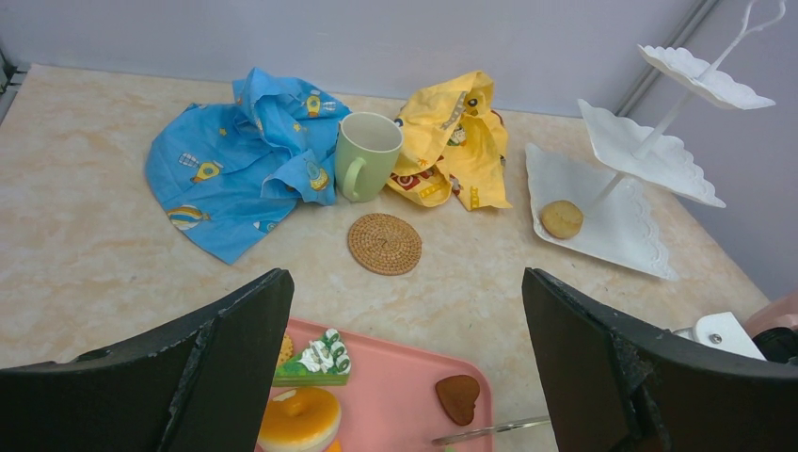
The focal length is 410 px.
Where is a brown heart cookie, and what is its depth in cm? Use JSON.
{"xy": [455, 388], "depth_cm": 41.7}
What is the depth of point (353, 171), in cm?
47.9
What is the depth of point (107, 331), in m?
0.370
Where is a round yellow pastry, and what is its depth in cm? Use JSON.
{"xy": [561, 214], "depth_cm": 61.7}
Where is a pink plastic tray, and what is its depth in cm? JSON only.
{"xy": [394, 418], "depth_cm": 39.0}
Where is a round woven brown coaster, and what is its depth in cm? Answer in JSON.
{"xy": [383, 239], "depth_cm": 53.1}
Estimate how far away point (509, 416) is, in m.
0.427
